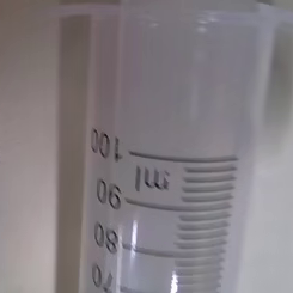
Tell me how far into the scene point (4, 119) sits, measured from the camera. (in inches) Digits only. 4.4
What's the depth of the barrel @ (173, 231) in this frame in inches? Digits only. 3.9
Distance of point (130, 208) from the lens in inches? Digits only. 3.9
